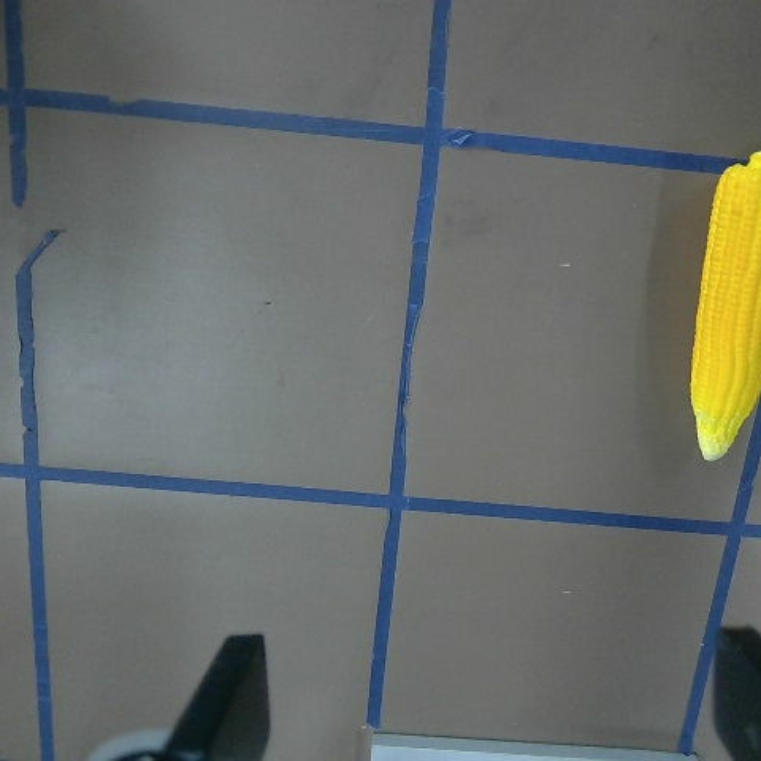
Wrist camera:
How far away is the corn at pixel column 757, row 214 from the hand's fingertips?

about 13.1 inches

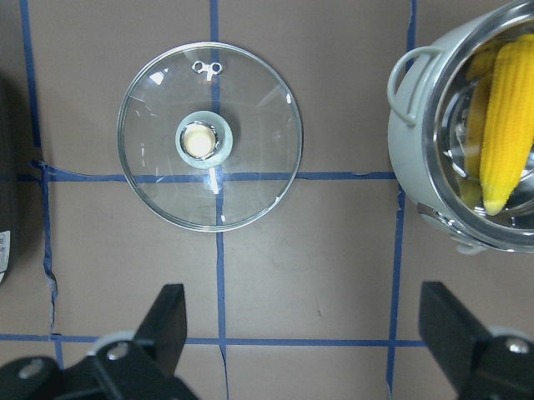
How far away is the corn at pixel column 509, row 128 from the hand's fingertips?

about 13.8 inches

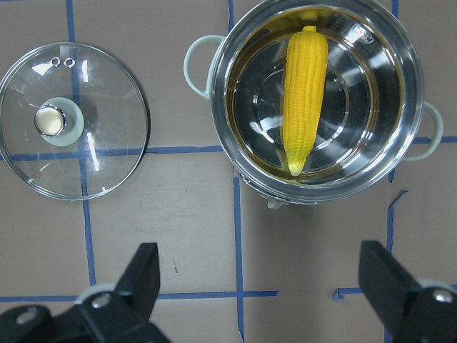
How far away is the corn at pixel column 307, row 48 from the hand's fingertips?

about 12.4 inches

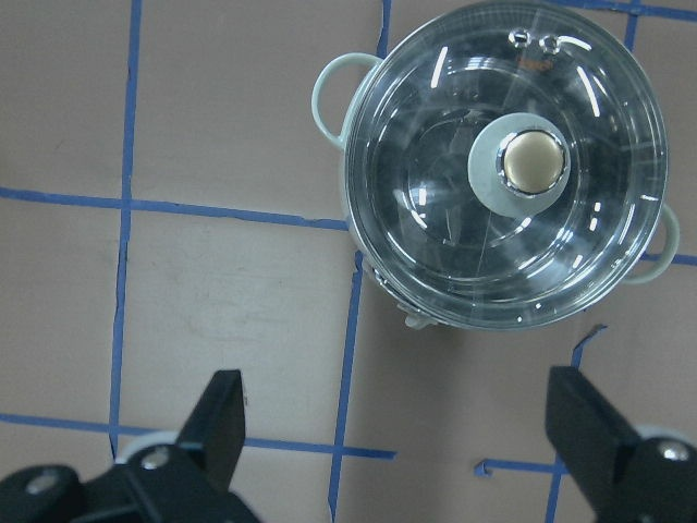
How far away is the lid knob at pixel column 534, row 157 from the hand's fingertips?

about 8.3 inches

